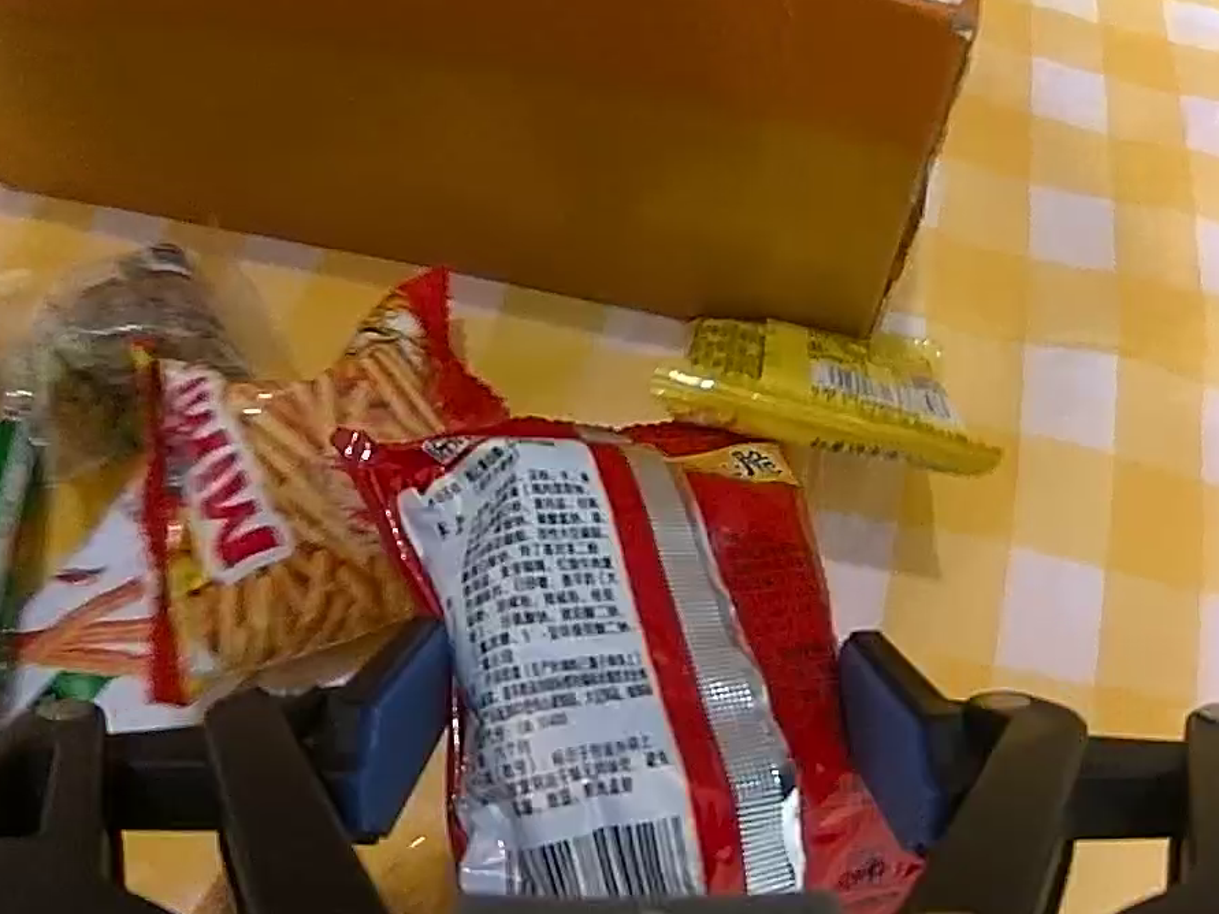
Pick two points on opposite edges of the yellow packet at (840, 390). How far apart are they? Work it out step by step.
True size ≈ 6.8 cm
Endpoints: (677, 360), (957, 412)
Size in the image = sqrt((957 - 677)^2 + (412 - 360)^2) = 285 px
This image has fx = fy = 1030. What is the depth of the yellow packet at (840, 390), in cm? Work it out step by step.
Distance = focal length * true size / size in the image = 1030 * 6.8 / 285 = 24.6 cm
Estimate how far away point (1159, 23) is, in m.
0.34
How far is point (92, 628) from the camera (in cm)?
21.8
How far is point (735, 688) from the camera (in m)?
0.13
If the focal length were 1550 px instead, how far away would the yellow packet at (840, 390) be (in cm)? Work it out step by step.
Distance = focal length * true size / size in the image = 1550 * 6.8 / 285 = 37.0 cm
